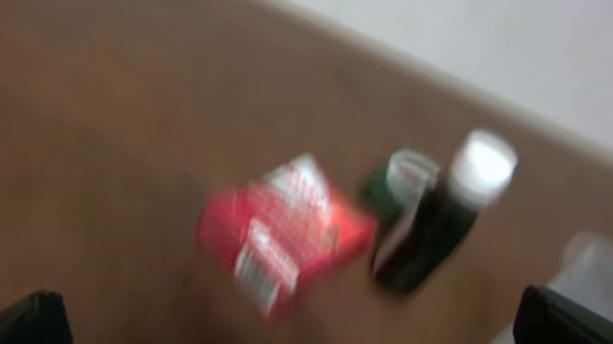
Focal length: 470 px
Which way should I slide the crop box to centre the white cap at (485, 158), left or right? Right
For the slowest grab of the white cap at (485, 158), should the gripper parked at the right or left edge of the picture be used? Left
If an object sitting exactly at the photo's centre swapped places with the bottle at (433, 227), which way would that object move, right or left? Right
